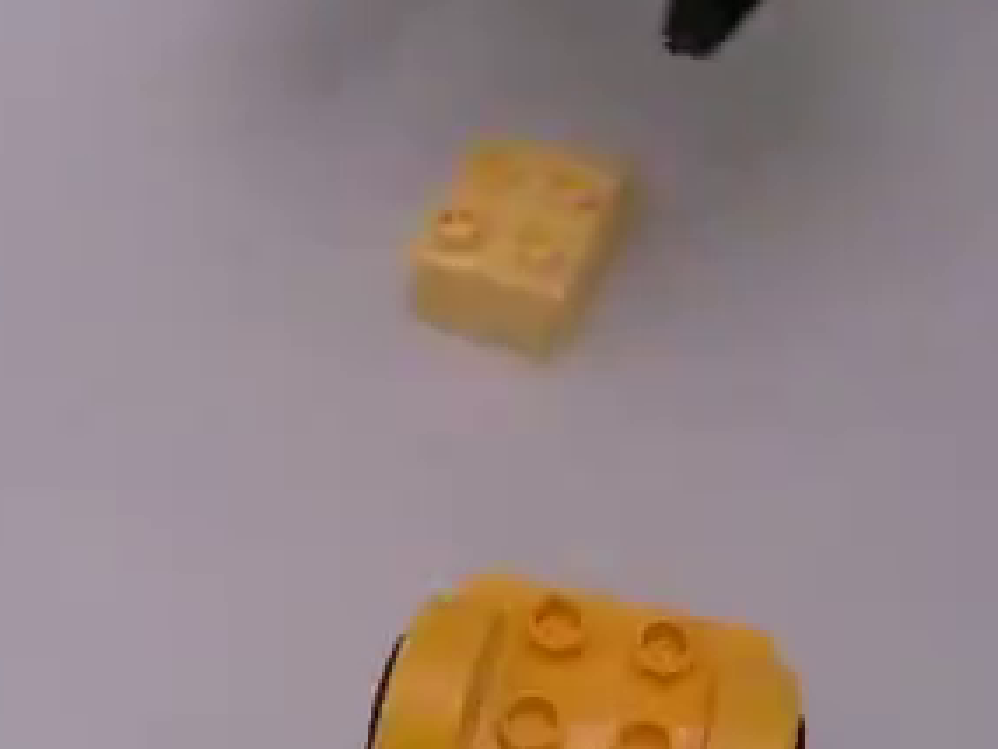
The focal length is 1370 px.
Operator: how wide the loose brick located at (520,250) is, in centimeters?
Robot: approx. 3 centimeters
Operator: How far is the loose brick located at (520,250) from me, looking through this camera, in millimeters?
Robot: approx. 257 millimeters
